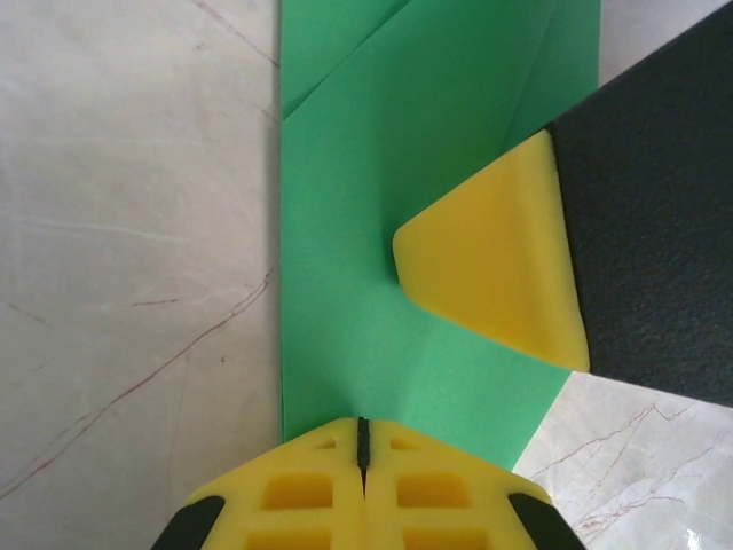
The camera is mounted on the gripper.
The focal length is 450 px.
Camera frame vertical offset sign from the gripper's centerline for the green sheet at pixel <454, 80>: up
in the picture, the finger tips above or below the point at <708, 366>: below
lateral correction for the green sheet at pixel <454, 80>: right
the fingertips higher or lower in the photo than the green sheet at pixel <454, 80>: lower
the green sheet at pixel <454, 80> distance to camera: 4 in
